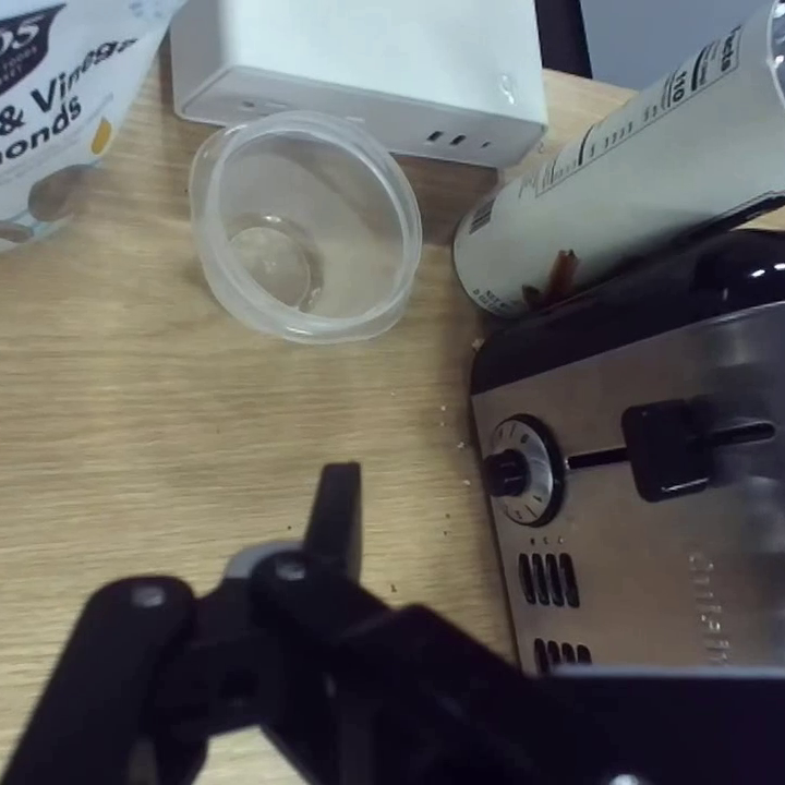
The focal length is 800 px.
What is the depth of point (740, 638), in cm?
27.5
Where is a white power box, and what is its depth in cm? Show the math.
Position in the image: (422, 69)
Edges: (172, 83), (542, 83)
Size in pixels = 542 − 172 = 370 px
Real size ≈ 17.7 cm
Distance from the camera = focal length × real size / size in pixels = 800 × 17.7 / 370 = 38.3 cm
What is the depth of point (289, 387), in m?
0.36
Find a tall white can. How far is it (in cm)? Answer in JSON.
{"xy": [776, 116], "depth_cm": 26.2}
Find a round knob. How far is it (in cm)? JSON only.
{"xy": [505, 465], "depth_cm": 34.9}
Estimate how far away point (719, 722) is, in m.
0.09
